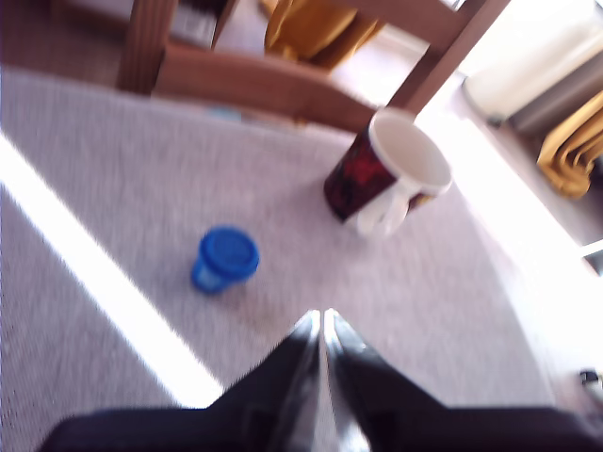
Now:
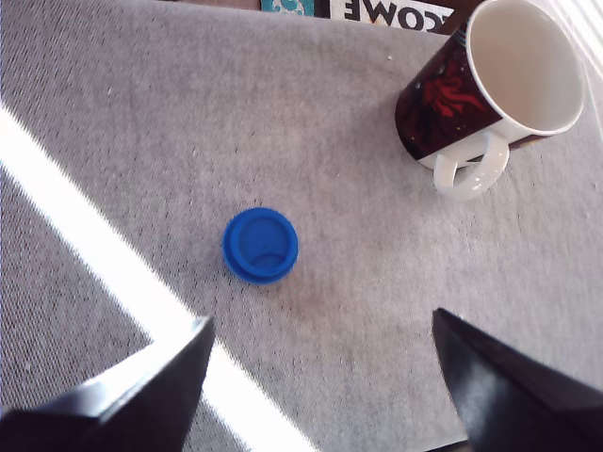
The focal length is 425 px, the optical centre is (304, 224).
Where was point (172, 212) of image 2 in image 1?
[149, 238]
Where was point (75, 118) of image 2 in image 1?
[75, 163]
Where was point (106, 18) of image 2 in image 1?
[104, 105]
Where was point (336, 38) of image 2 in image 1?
[276, 137]
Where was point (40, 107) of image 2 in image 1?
[44, 152]
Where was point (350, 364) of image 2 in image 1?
hidden
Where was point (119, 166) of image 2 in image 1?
[106, 199]
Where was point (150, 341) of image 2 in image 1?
[122, 339]
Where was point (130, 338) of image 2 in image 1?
[105, 333]
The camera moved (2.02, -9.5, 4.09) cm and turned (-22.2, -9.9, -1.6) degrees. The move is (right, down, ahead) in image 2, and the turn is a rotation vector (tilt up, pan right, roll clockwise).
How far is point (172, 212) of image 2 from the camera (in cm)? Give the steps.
Same point in image 1: (149, 238)
Lens distortion: small
With the camera's turn undone = (149, 238) rotated by (22.2, 9.9, 1.6) degrees = (224, 66)
Shift in y = 66 - 212 = -146 px
Pixels from centre = 66 - 224 = -158 px
Depth = (focal length × move down - pixels from centre × move ahead) / shift = (425 × (-9.5) - (-158) × 4.09) / (-146) = (-4037.5 - (-646.22)) / (-146) = -3391.28 / (-146) = 23.2 cm
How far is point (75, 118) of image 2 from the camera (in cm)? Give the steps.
Same point in image 1: (75, 163)
Lens distortion: small
With the camera's turn undone = (75, 163) rotated by (22.2, 9.9, 1.6) degrees = (143, -18)
Shift in y = -18 - 118 = -136 px
Pixels from centre = -18 - 224 = -242 px
Depth = (focal length × move down - pixels from centre × move ahead) / shift = (425 × (-9.5) - (-242) × 4.09) / (-136) = (-4037.5 - (-989.78)) / (-136) = -3047.72 / (-136) = 22.4 cm
